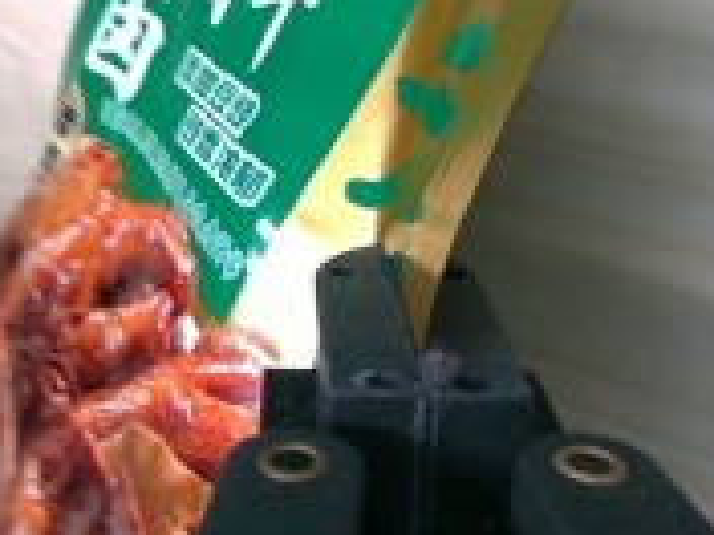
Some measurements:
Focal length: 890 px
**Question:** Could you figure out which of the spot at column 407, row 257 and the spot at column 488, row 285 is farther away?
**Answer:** The spot at column 488, row 285.

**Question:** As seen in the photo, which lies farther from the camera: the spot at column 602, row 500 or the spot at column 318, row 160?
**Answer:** The spot at column 318, row 160.

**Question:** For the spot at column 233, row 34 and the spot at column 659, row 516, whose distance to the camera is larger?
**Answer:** The spot at column 233, row 34.

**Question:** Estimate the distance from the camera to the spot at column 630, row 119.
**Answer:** 173mm.

